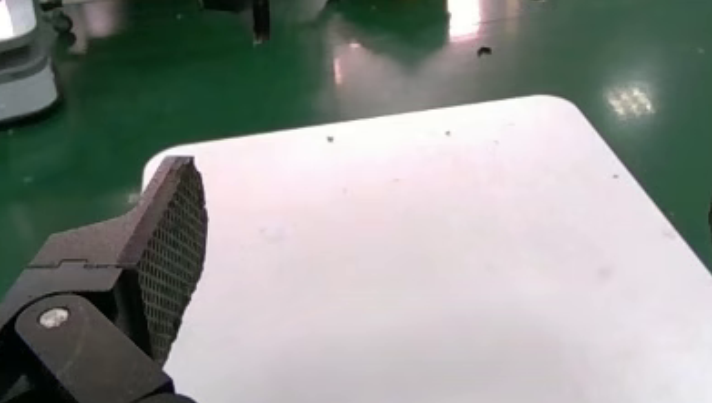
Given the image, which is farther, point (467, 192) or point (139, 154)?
point (139, 154)

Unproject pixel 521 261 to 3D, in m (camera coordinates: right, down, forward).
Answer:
(0.173, 0.061, 0.824)

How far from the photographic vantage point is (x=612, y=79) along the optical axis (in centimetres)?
243.4

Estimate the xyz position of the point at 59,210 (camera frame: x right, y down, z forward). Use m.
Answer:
(-0.771, 0.020, 2.131)

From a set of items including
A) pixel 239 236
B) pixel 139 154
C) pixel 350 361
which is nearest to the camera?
pixel 350 361

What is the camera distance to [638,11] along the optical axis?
2.797 metres

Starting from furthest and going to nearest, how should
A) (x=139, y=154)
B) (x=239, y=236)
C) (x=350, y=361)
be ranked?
1. (x=139, y=154)
2. (x=239, y=236)
3. (x=350, y=361)

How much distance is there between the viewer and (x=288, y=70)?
2664 mm

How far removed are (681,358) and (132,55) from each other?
248.7 centimetres

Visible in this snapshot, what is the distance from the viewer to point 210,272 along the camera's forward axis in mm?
852

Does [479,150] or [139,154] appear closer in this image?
[479,150]

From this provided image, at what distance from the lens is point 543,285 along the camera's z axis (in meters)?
0.792

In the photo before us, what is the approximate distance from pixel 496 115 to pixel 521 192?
0.167m

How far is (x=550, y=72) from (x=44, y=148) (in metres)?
1.563

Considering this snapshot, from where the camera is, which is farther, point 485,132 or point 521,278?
point 485,132

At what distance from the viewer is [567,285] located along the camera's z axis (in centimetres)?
78.9

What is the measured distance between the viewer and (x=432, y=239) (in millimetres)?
863

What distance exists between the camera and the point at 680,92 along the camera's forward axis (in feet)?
7.658

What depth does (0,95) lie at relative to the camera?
2454 mm

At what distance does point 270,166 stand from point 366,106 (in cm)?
145.9

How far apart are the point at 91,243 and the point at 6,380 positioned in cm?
2.5

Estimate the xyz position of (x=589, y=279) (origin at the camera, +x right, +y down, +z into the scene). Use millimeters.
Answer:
(235, 78, 793)

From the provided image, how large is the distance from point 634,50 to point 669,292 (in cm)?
199.0
